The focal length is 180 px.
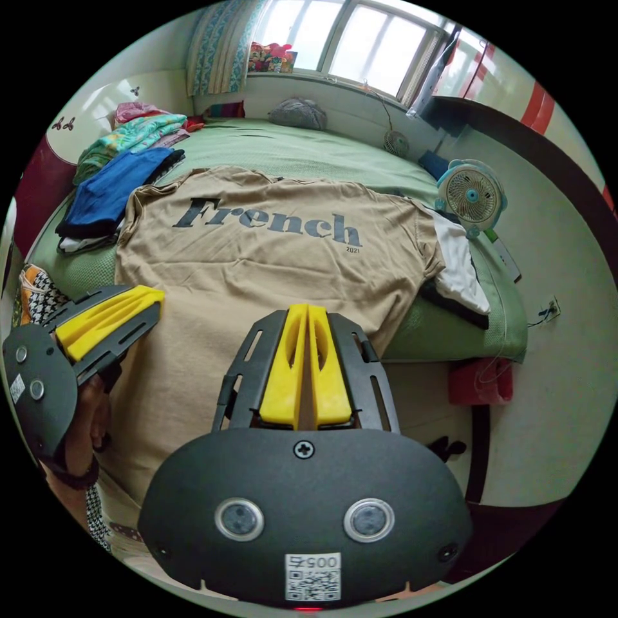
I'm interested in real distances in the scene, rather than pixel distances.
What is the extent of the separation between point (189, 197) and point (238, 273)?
0.256 meters

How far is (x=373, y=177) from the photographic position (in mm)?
518

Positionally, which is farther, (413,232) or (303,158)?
(303,158)

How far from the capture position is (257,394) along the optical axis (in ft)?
0.213

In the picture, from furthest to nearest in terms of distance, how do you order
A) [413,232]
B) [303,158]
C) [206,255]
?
[303,158], [413,232], [206,255]

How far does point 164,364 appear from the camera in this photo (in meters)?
0.174

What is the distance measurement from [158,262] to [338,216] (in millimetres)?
362

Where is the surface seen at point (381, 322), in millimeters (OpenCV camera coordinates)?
(108, 15, 261)

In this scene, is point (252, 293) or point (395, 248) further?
point (395, 248)

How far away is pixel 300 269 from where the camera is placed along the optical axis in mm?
269

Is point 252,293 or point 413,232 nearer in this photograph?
point 252,293

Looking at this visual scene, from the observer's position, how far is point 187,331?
0.199m

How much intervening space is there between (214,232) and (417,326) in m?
0.397

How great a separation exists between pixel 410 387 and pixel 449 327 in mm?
547

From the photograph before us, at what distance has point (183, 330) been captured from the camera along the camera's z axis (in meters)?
0.198

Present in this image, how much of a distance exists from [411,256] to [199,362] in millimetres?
387

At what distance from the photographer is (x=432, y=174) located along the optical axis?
3.104ft

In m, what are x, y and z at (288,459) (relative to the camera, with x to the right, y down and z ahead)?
(-0.006, 0.043, 0.041)

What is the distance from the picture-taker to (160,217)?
26.3 cm

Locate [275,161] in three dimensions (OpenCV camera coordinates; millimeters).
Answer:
(-110, -460, 430)

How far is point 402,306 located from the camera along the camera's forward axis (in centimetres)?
27.6

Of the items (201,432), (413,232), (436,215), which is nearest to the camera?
(201,432)

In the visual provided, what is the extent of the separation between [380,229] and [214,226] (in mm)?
342
